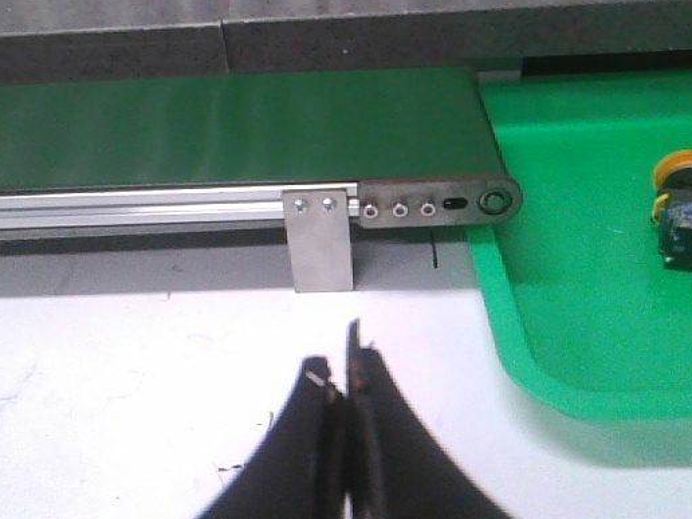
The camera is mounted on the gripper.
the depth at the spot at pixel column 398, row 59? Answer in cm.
49.4 cm
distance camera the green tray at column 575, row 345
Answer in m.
0.331 m
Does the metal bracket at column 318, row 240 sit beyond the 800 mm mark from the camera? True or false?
false
